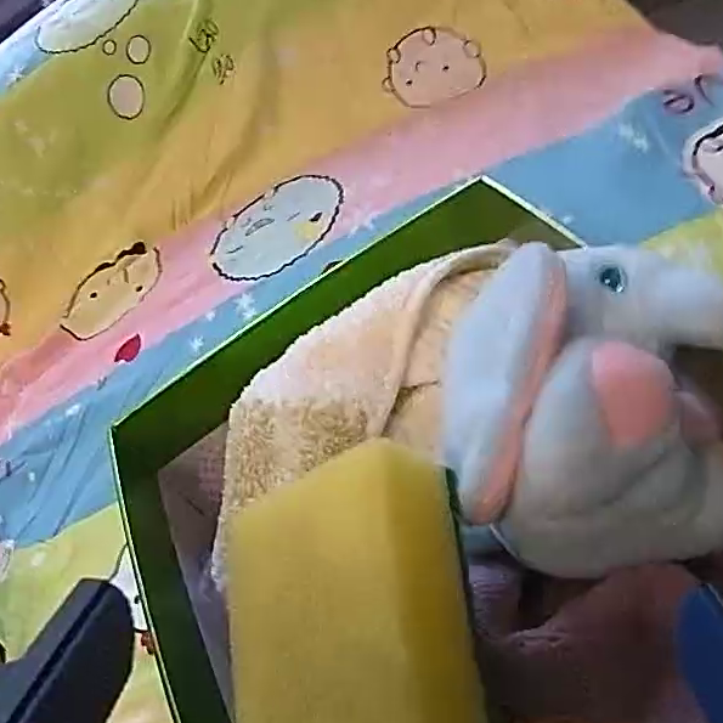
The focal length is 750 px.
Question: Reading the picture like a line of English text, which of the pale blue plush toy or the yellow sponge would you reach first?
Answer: The yellow sponge

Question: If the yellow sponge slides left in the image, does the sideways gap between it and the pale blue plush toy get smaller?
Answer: No

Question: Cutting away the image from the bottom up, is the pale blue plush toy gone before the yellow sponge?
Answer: No

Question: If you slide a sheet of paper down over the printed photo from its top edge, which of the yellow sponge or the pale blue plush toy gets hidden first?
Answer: The pale blue plush toy

